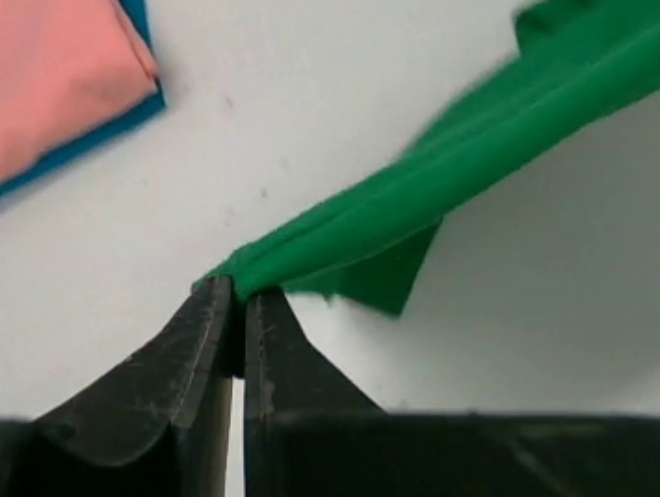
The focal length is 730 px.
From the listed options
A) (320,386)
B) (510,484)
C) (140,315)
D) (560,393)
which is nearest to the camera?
(510,484)

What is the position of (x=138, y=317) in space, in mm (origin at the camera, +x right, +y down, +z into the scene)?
(-147, 53, 551)

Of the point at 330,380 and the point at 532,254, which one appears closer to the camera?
the point at 330,380

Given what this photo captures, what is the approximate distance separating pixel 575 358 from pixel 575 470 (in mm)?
494

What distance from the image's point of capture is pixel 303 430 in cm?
3.5

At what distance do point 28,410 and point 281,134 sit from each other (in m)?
0.289

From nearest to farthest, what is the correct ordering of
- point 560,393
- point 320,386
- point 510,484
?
point 510,484
point 320,386
point 560,393

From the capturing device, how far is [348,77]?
56.1 cm

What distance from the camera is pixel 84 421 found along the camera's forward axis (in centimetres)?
7.6

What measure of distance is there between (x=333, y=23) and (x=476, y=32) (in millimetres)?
111

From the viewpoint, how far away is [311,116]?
1.835 ft

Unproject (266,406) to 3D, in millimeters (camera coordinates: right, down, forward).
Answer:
(-7, 18, 83)

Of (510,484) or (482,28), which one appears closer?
(510,484)

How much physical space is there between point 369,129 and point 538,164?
0.124 meters

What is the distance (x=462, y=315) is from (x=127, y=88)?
30.1cm

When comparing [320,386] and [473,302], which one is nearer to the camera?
[320,386]

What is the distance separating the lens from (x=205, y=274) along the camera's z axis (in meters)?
0.543

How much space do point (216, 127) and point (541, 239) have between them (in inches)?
10.16

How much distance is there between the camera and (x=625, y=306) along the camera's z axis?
19.79 inches

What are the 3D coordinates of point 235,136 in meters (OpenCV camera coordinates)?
(-0.075, -0.088, 0.566)

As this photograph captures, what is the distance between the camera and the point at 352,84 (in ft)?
1.833

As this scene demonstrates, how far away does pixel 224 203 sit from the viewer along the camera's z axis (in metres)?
0.557

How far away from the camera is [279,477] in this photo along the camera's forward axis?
1.34 inches
